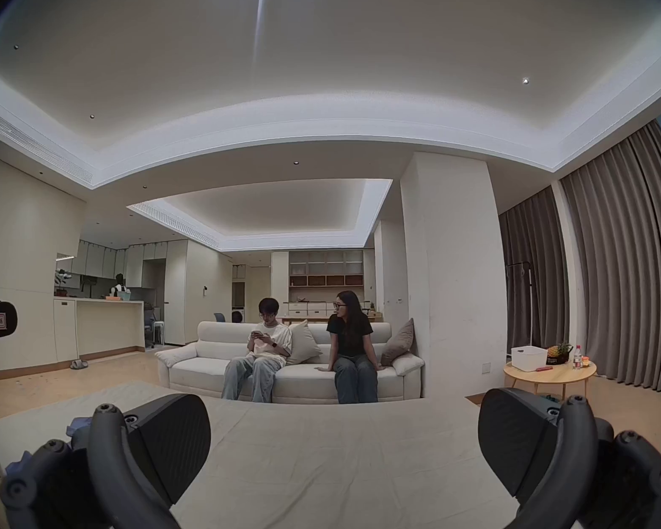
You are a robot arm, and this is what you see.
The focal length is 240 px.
- Measure how much further back the point at column 353, row 238 is relative to the point at column 187, row 270.
1) 1.0 m
2) 0.6 m
3) 0.4 m
4) 1.5 m
- 1) 1.0 m
- What is the depth value of the point at column 289, row 356?
1) 1.1 m
2) 0.6 m
3) 2.3 m
4) 4.7 m
- 3) 2.3 m
- between the point at column 519, row 277 and the point at column 538, row 328 which is further from camera
1) the point at column 538, row 328
2) the point at column 519, row 277
- 2) the point at column 519, row 277
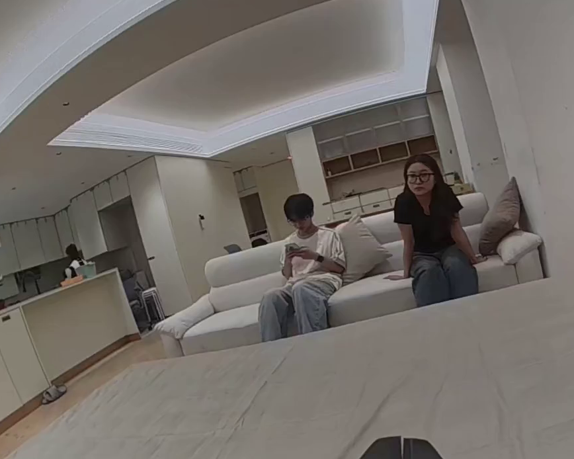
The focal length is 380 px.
- What is the depth value of the point at column 94, row 412?
1) 0.6 m
2) 1.2 m
- 2) 1.2 m
- between the point at column 138, row 346 and the point at column 356, row 186 which is further from camera
1) the point at column 356, row 186
2) the point at column 138, row 346
- 1) the point at column 356, row 186
